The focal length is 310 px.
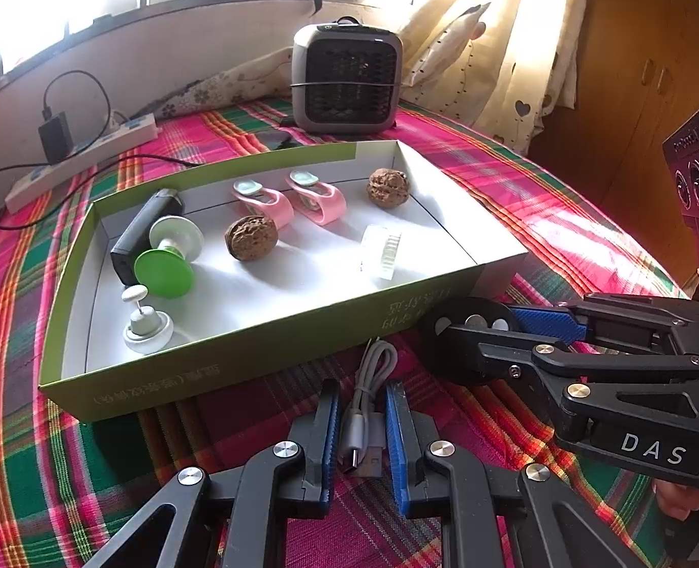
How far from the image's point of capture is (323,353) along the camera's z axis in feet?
0.434

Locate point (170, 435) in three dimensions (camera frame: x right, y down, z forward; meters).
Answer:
(-0.076, 0.061, 0.104)

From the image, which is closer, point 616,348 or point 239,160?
point 616,348

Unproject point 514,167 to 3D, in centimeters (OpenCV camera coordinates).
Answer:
(20.5, -15.2, 33.7)

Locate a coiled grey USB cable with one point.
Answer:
(362, 410)

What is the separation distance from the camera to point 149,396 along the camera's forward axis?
102mm

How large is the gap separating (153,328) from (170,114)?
0.446 meters

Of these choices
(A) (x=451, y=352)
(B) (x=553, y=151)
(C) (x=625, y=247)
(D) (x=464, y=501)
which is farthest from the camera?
(B) (x=553, y=151)

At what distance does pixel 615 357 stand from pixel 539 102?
0.925 meters

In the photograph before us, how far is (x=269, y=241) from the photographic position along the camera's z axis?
0.165 m

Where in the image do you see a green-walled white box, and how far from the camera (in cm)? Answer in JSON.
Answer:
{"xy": [270, 341], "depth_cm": 11.1}

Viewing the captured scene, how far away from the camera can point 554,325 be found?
0.393ft

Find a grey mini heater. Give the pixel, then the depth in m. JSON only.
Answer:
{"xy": [346, 85], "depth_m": 0.284}

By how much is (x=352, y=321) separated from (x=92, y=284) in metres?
0.162

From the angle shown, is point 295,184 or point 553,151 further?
point 553,151

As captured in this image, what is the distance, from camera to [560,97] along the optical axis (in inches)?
26.88

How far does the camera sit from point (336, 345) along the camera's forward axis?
0.433 ft

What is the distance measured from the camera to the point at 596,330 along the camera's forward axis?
0.111 meters

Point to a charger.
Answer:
(56, 138)

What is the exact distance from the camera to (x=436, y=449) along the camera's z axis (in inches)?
2.89

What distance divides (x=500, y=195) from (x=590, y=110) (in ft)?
2.715
